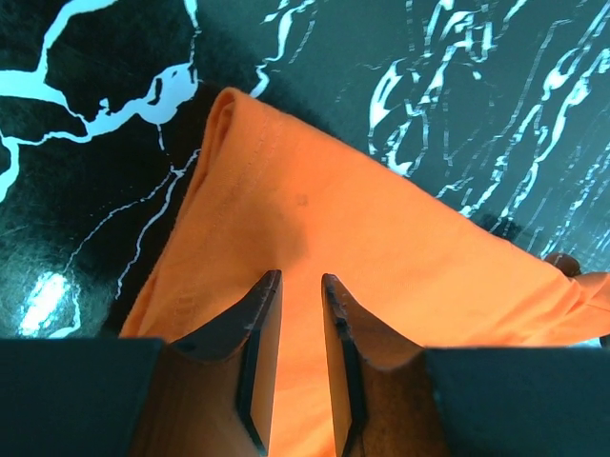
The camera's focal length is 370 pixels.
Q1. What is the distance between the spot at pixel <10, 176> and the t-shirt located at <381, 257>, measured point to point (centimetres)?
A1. 15.4 cm.

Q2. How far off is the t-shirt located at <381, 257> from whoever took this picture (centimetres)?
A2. 19.3 cm.

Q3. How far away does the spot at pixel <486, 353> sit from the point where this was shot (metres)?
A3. 0.034 m.

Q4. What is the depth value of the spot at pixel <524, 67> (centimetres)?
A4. 20.7 cm.

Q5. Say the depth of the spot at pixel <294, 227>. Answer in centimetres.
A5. 15.0 cm.

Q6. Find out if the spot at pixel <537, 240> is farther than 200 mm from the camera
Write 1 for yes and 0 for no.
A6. 1

